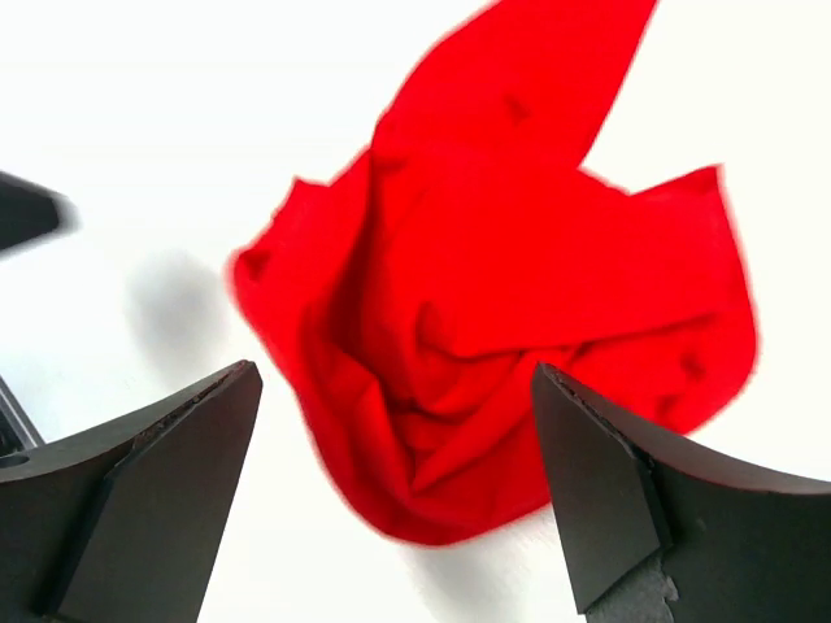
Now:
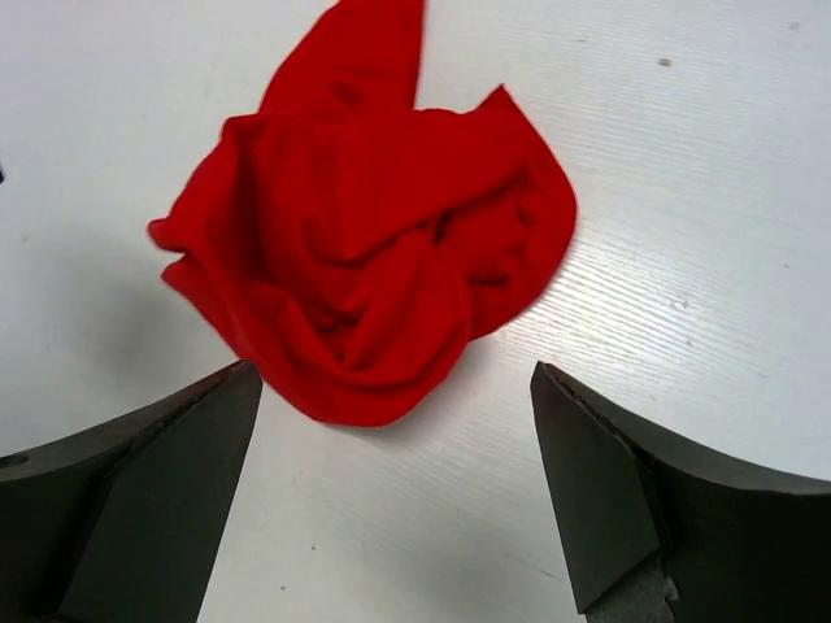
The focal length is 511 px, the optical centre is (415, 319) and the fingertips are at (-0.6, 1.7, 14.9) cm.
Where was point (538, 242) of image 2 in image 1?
[694, 397]
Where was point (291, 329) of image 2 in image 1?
[366, 420]
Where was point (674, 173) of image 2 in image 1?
out of view
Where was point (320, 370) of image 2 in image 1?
[386, 473]
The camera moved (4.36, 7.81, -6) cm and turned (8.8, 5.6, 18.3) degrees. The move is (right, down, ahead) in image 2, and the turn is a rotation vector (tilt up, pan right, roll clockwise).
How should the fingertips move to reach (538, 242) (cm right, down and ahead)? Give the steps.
Same point in image 1: (694, 397)
Lens distortion: small
With the camera's turn undone = (694, 397) rotated by (-8.8, -5.6, -18.3) degrees = (660, 390)
Disparity in y = 390 − 242 = 148 px
Pixels from centre = 390 − 319 = 71 px
Depth = (focal length × move down − pixels from centre × move ahead) / disparity = (511 × 7.81 − 71 × (-6)) / 148 = (3990.91 − (-426)) / 148 = 4416.91 / 148 = 29.8 cm
Right of the camera = (x − centre x) × depth / focal length = (538 − 415) × 29.8 / 511 = 7.2 cm
Down from the camera = (y − centre y) × depth / focal length = (242 − 319) × 29.8 / 511 = -4.5 cm
From the fingertips = (right, down, depth) − fingertips = (7.2, -4.5, 29.8) − (-0.6, 1.7, 14.9) = (7.8, -6.2, 14.9) cm
Between the fingers? no
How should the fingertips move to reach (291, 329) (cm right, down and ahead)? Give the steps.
Same point in image 1: (366, 420)
Lens distortion: small
With the camera's turn undone = (366, 420) rotated by (-8.8, -5.6, -18.3) degrees = (362, 524)
Disparity in y = 524 − 329 = 195 px
Pixels from centre = 524 − 319 = 205 px
Depth = (focal length × move down − pixels from centre × move ahead) / disparity = (511 × 7.81 − 205 × (-6)) / 195 = (3990.91 − (-1230)) / 195 = 5220.91 / 195 = 26.8 cm
Right of the camera = (x − centre x) × depth / focal length = (291 − 415) × 26.8 / 511 = -6.5 cm
Down from the camera = (y − centre y) × depth / focal length = (329 − 319) × 26.8 / 511 = 0.5 cm
From the fingertips = (right, down, depth) − fingertips = (-6.5, 0.5, 26.8) − (-0.6, 1.7, 14.9) = (-5.9, -1.2, 11.9) cm
Between the fingers? no
